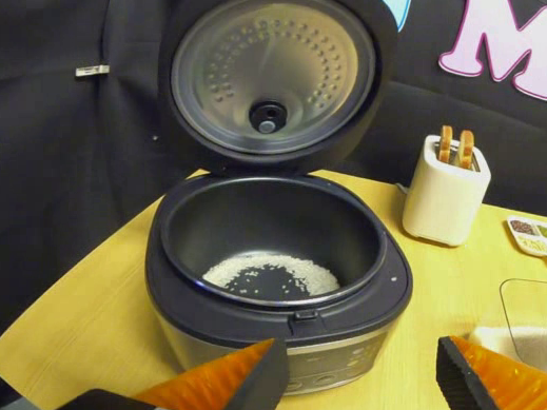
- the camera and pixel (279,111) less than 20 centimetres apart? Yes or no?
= no
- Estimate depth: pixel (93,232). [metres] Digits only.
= 0.92
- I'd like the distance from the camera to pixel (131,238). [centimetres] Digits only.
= 51
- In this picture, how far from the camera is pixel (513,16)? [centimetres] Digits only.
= 53
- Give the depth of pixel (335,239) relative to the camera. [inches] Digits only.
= 15
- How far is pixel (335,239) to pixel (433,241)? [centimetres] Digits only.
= 28
